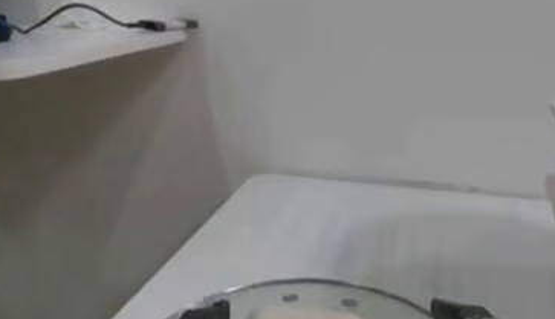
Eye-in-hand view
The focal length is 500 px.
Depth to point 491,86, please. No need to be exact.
64 cm.
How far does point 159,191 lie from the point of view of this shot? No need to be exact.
87 cm.
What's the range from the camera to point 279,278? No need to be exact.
50 cm.
